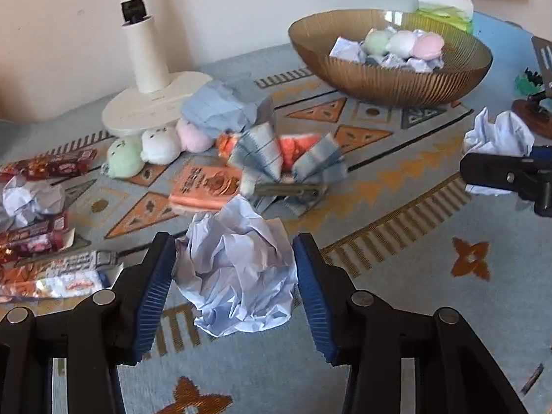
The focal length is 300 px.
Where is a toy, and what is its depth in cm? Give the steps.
Pixel: (123, 156)
Edge pixels: (124, 137), (125, 178)
Size in pixels = sqrt((125 - 124)^2 + (178 - 137)^2) = 41 px
True size ≈ 4.0 cm
Distance from the camera = focal length * true size / size in pixels = 300 * 4.0 / 41 = 29.3 cm
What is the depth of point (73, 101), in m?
0.446
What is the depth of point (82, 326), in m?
0.062
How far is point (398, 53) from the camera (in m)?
0.319
